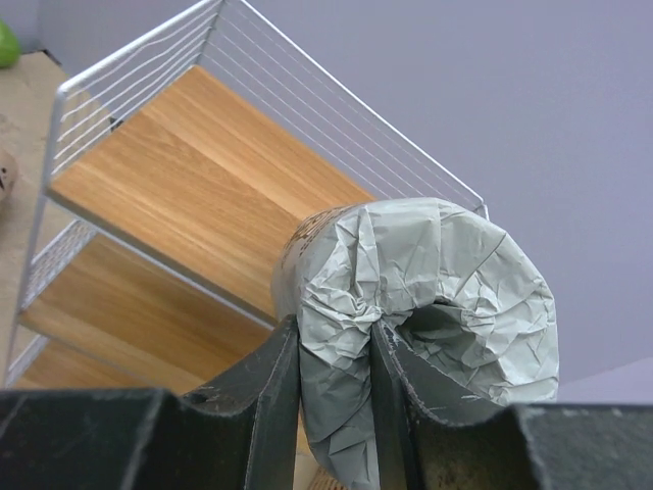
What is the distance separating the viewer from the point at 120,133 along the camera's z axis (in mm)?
264

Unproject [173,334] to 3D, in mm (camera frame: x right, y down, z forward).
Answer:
(-156, 81, 389)

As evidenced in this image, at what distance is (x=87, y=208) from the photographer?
0.226 meters

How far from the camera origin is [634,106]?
48.1cm

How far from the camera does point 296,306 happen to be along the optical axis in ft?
0.440

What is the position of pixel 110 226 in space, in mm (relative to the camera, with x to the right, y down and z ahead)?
(-130, -15, 232)

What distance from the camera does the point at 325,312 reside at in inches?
5.15

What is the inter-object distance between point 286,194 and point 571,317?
59.6cm

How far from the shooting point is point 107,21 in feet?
2.274

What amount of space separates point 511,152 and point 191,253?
48.8cm

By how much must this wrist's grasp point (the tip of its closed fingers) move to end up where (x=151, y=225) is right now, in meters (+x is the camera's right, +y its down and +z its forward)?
(-0.111, -0.034, 0.095)

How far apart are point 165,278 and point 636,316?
0.705 metres

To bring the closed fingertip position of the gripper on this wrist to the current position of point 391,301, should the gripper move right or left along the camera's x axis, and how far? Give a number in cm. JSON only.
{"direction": "right", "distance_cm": 2.1}

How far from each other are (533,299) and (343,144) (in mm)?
510

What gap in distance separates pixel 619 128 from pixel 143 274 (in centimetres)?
58.7

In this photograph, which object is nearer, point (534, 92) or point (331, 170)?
point (331, 170)

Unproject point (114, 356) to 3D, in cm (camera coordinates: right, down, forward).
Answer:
(-19.3, 9.3, 34.9)

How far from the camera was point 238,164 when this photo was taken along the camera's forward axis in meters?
0.314

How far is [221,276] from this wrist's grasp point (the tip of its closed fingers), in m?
0.129

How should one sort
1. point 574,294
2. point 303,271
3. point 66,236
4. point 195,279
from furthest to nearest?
point 574,294 → point 66,236 → point 195,279 → point 303,271

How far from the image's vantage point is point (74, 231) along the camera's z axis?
33.7cm

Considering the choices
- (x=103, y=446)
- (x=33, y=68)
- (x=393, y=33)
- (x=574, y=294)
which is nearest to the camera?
(x=103, y=446)

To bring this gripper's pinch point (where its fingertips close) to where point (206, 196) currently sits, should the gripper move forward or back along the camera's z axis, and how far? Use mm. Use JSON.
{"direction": "forward", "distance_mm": 131}

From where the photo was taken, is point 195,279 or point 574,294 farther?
point 574,294

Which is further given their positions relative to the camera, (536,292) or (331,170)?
(331,170)

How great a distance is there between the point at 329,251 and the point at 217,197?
0.577 feet

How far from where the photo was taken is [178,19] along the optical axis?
9.92 inches
